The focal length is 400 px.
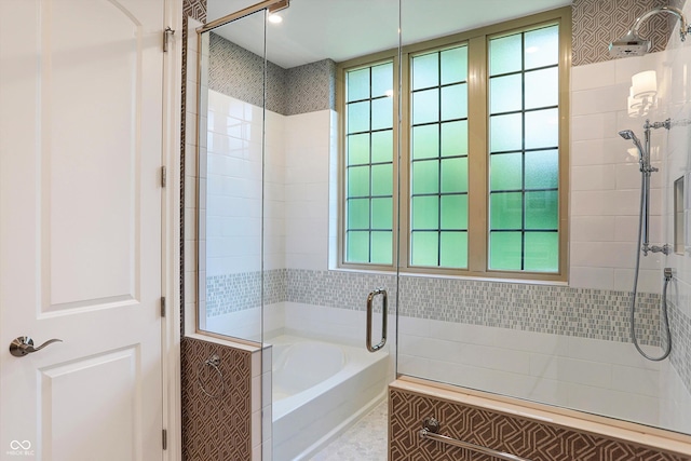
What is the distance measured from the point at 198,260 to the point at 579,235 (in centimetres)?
213

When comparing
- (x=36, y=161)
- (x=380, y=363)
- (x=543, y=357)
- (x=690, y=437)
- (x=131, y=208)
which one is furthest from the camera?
(x=380, y=363)

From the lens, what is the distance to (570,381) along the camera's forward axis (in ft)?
6.49

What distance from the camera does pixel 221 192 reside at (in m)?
2.53

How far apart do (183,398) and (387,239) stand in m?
1.75

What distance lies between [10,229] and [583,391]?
7.96 feet

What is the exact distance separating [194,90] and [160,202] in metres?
0.63

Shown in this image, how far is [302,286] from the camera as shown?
3.26m

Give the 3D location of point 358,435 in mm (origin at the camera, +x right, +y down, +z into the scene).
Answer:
(85, 1293, 2506)

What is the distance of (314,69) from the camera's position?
3232mm

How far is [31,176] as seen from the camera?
58.4 inches

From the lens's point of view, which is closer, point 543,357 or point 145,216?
point 145,216

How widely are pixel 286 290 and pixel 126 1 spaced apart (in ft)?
6.96

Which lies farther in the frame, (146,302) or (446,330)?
(446,330)

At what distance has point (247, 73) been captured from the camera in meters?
2.74

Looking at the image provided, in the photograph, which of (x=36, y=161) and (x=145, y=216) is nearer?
(x=36, y=161)

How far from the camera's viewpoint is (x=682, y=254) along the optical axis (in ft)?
5.40

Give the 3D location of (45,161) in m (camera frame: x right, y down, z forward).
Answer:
(-1.15, -0.26, 1.52)

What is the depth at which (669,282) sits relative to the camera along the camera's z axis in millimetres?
1840

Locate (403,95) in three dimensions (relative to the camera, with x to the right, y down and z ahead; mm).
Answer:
(428, -1000, 2945)

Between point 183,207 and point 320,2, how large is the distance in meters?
1.67

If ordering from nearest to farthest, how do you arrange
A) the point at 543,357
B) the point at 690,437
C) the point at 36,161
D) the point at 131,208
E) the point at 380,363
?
the point at 690,437
the point at 36,161
the point at 131,208
the point at 543,357
the point at 380,363

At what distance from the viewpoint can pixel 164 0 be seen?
1.93 m
